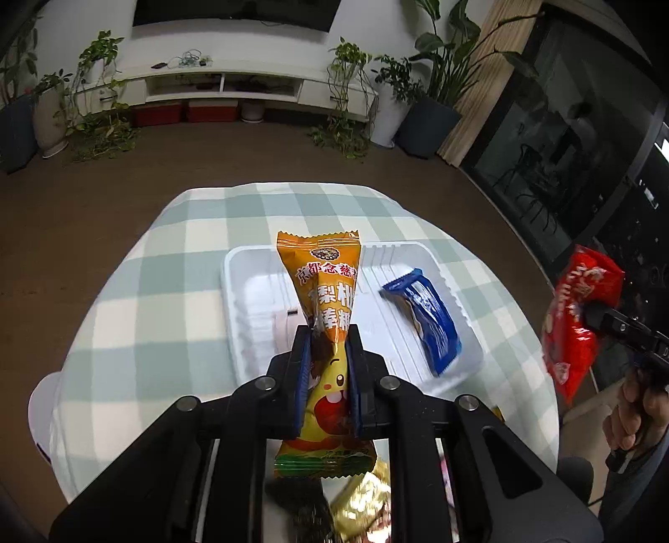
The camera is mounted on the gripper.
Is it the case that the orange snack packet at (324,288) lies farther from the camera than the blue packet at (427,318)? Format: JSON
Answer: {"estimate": false}
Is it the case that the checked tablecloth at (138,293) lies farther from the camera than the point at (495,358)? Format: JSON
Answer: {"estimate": false}
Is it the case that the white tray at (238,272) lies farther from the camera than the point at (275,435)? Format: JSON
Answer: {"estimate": true}
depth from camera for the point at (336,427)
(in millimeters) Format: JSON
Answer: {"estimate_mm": 85}
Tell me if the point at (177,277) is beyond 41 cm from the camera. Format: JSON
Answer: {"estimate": false}
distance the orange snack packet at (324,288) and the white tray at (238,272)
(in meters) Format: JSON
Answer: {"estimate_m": 0.166}
